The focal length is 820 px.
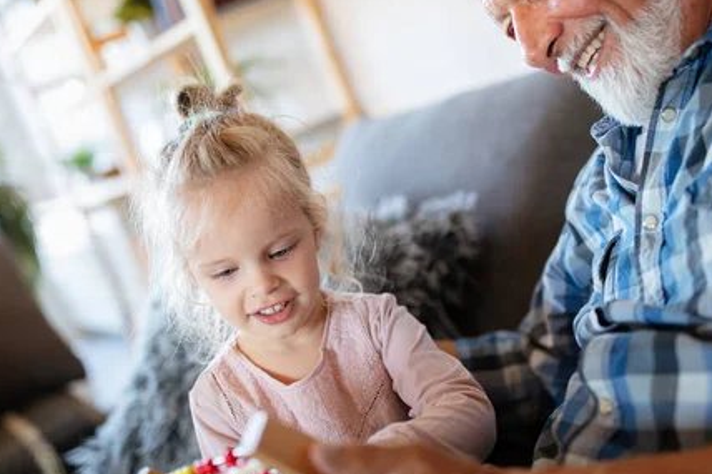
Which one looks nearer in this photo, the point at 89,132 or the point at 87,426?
the point at 87,426

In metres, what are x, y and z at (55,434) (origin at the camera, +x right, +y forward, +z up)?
(-0.82, 2.26, -0.54)

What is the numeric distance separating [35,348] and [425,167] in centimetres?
143

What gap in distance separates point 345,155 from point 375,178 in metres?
0.27

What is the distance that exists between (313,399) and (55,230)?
4576 millimetres

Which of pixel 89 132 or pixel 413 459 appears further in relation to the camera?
pixel 89 132

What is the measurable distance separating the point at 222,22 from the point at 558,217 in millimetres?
1793

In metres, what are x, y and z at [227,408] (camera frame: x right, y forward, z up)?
(-0.18, 1.15, -0.24)

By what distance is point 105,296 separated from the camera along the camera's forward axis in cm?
501

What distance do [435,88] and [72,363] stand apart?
54.1 inches

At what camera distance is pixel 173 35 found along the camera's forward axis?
8.88ft

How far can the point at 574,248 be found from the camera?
1.22 m

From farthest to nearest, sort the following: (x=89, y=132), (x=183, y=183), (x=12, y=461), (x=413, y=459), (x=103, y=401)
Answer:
(x=89, y=132), (x=103, y=401), (x=12, y=461), (x=183, y=183), (x=413, y=459)

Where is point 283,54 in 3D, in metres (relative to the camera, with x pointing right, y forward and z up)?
(-0.26, 2.91, 0.66)

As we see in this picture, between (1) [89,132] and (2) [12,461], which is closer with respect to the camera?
(2) [12,461]

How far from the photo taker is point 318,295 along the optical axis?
121cm

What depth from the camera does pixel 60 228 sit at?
17.2 ft

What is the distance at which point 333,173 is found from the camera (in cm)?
208

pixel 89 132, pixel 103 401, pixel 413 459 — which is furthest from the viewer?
pixel 89 132

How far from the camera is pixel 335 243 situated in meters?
1.35

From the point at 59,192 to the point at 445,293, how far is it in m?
4.51

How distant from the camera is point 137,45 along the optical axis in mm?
3137

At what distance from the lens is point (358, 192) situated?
1.87 metres
